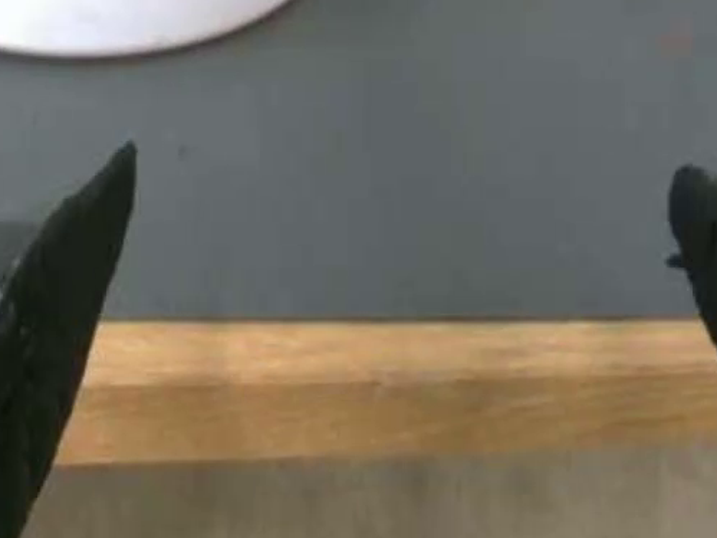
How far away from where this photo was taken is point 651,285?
19.0 centimetres

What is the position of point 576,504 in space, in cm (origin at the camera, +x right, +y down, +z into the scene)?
(32.6, 26.2, 107.2)

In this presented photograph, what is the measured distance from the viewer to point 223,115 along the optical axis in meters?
0.21

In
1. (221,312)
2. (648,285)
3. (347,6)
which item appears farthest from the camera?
(347,6)

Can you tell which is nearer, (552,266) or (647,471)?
(552,266)

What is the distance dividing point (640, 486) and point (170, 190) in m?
1.07

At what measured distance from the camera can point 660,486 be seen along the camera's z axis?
43.61 inches

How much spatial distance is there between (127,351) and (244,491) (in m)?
0.90

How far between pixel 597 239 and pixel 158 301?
0.12 metres

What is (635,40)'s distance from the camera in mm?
276

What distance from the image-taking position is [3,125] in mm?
196

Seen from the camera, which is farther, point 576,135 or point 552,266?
point 576,135

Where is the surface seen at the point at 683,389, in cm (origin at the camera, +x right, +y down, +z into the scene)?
(8.2, 2.2, 17.9)

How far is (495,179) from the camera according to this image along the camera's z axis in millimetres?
210

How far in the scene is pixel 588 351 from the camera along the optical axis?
0.573 ft

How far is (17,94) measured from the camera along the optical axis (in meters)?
0.20

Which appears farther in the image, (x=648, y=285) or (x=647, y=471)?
(x=647, y=471)

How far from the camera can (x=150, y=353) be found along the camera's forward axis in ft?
0.52

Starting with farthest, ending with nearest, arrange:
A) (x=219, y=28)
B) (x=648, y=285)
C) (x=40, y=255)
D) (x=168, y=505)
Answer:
1. (x=168, y=505)
2. (x=219, y=28)
3. (x=648, y=285)
4. (x=40, y=255)

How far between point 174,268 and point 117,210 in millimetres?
56

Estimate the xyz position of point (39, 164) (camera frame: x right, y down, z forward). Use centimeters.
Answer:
(-8.8, -2.2, 18.8)

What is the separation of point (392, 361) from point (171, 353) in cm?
5.1
